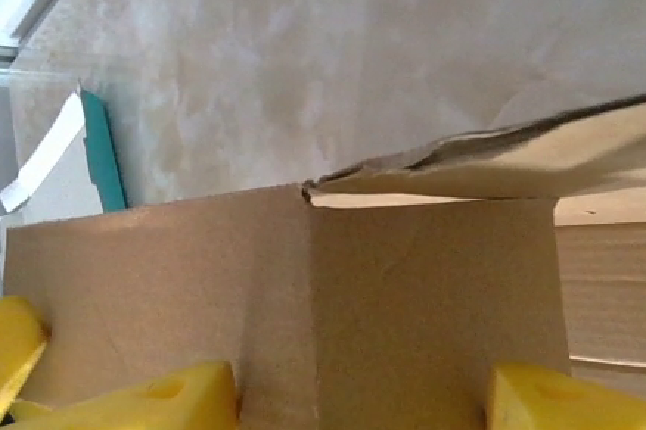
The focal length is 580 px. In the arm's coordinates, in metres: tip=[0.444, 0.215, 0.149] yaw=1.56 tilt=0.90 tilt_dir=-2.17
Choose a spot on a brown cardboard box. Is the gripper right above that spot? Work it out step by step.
Brown cardboard box: at (362, 293)
Spot straight below the gripper: (361, 390)
Offset right in the picture ~ 0.004 m
Offset up in the picture ~ 0.017 m
Picture right, in the arm's axes = (cos(yaw), sin(yaw)) = (cos(1.56), sin(1.56)) = (0.011, 1.000)
Picture up, in the arm's axes = (-sin(yaw), cos(yaw)) = (-1.000, 0.011)
Move = offset right * picture right + offset up * picture up = 0.004 * (0.011, 1.000) + 0.017 * (-1.000, 0.011) = (-0.017, 0.004) m
New position = tip + move = (0.444, 0.215) + (-0.017, 0.004) = (0.427, 0.219) m
Length of the move = sqrt((-0.017)**2 + 0.004**2) = 0.017 m
Lined up (within 0.02 m)? 0.017 < 0.02, so yes
